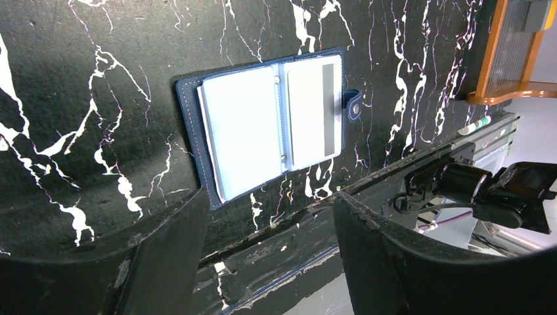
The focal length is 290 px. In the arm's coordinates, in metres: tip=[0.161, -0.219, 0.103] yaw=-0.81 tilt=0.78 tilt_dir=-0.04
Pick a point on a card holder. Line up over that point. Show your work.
Card holder: at (248, 123)
Going straight down, the gripper lands at: (209, 153)
Error right in the image ≈ 0.034 m
Error up in the image ≈ 0.019 m
Image right, in the arm's axes = (cos(yaw), sin(yaw)) = (cos(-0.81), sin(-0.81)) = (0.689, -0.724)
Image up, in the arm's axes = (-sin(yaw), cos(yaw)) = (0.724, 0.689)
Move = error right × image right + error up × image up = 0.034 × (0.689, -0.724) + 0.019 × (0.724, 0.689) = (0.037, -0.012) m
Target = tip + move = (0.161, -0.219) + (0.037, -0.012) = (0.198, -0.231) m
Length of the move = √(0.037² + (-0.012)²) = 0.039 m
Already lined up (within 0.02 m)? 0.039 ≥ 0.02, so no
